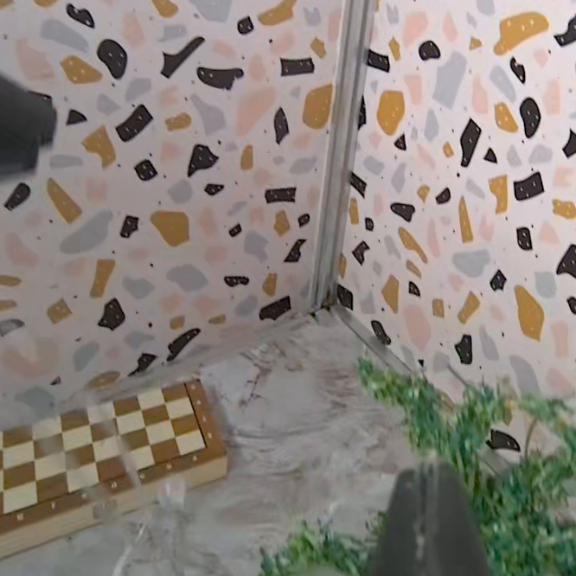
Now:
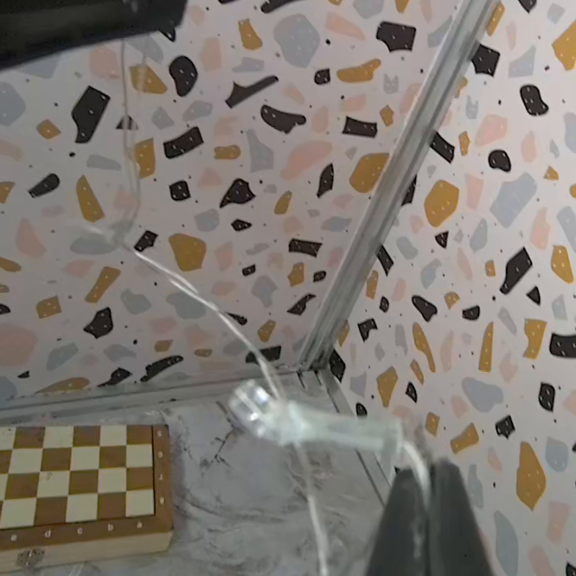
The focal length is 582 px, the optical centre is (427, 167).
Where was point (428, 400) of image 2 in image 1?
[429, 289]
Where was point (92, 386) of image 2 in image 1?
[123, 376]
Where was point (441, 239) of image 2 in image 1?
[400, 143]
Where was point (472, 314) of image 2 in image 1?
[444, 197]
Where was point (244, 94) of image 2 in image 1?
[176, 62]
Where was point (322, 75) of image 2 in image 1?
[244, 24]
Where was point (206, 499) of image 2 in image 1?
[251, 429]
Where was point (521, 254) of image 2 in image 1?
[470, 125]
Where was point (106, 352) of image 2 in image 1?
[126, 341]
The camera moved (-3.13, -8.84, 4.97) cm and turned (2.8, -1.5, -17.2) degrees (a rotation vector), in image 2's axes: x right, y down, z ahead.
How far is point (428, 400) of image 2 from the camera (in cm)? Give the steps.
Match in image 1: (429, 289)
Lens distortion: small, but non-square pixels can throw off triangulation
Depth by eye ≈ 76.4 cm
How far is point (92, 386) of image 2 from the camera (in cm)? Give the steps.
Match in image 1: (123, 376)
Lens distortion: small, but non-square pixels can throw off triangulation
Depth by eye ≈ 74.6 cm
